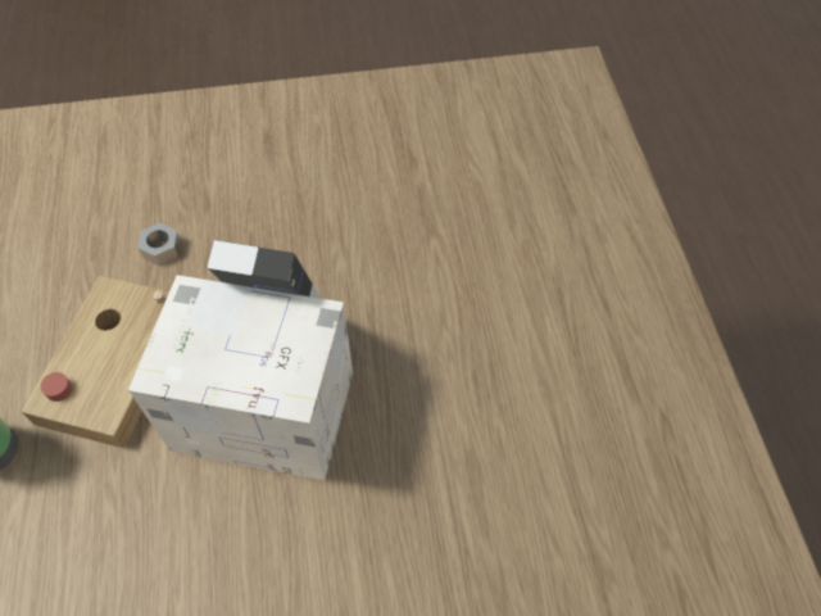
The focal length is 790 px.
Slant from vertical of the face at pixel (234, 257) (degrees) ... 73
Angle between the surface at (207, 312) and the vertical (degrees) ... 90
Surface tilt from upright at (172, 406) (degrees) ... 0
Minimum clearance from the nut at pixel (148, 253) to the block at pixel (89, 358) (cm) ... 4
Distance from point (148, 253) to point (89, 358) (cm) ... 11
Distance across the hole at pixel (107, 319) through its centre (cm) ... 2
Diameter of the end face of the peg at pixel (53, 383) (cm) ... 2
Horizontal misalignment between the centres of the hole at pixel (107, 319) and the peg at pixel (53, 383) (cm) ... 7
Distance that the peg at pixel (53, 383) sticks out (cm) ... 1
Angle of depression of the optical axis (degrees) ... 58
